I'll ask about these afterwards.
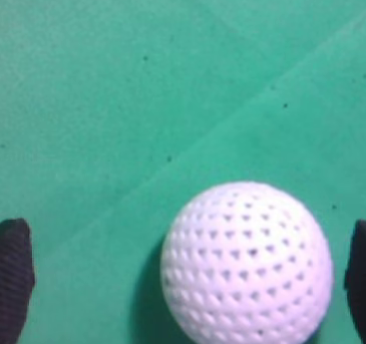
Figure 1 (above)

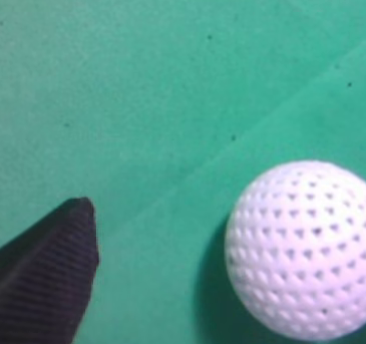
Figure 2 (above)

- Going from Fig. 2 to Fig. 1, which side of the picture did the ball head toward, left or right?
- left
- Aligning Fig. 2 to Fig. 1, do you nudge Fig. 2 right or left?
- left
